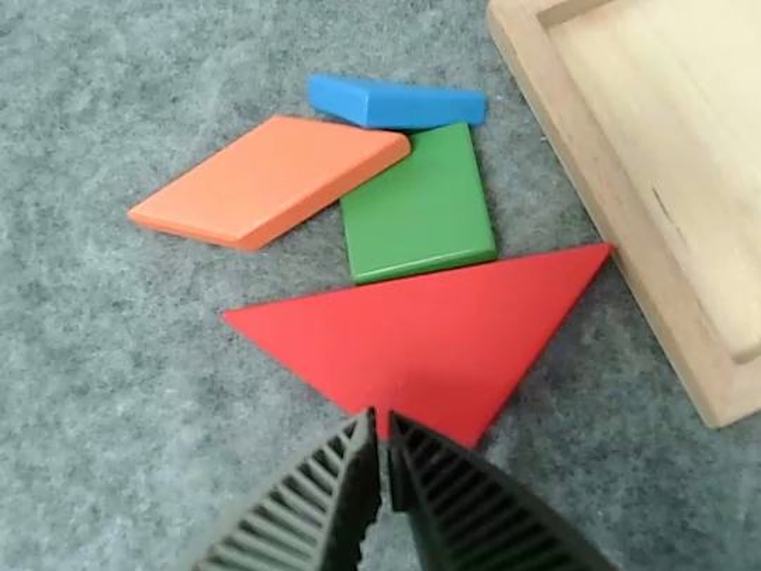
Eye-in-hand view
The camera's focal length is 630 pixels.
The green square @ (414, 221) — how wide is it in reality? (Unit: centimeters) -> 3.6 cm
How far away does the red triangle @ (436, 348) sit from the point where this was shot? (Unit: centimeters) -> 14.9 cm
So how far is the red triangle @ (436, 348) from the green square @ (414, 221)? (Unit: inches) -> 1.4 in
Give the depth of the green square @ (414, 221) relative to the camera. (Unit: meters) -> 0.160 m
